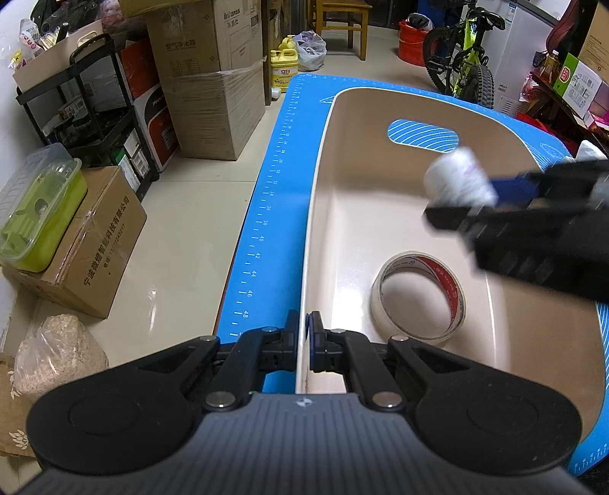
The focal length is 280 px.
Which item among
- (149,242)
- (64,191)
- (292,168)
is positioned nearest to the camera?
(292,168)

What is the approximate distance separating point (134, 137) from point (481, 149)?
996 mm

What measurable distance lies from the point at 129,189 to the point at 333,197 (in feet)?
2.415

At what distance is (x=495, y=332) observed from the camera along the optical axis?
0.733 feet

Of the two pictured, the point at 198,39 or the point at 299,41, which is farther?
the point at 299,41

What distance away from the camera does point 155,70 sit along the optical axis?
734mm

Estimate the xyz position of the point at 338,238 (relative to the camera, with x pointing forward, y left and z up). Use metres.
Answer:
(0.283, -0.034, 0.012)

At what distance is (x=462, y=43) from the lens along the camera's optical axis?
0.952m

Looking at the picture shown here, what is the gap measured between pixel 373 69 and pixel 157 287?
181.2 centimetres

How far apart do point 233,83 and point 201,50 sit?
0.176 metres

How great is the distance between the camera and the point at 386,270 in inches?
9.69

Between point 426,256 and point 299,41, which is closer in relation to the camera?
point 426,256

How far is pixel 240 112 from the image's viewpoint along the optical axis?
94.7 cm

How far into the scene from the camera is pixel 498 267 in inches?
4.34

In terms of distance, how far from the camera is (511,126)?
1.506ft

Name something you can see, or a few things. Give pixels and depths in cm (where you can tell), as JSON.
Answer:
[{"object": "beige bin", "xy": [324, 160]}, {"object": "tape roll", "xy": [419, 301], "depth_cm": 24.2}]

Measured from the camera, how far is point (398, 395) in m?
0.059

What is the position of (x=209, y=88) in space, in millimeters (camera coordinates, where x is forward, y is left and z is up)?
(772, 305, 520)
